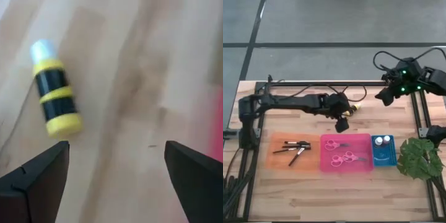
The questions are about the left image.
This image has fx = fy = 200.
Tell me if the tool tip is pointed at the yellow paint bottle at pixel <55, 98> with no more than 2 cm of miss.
No

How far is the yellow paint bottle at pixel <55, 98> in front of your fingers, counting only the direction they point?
3.6 in

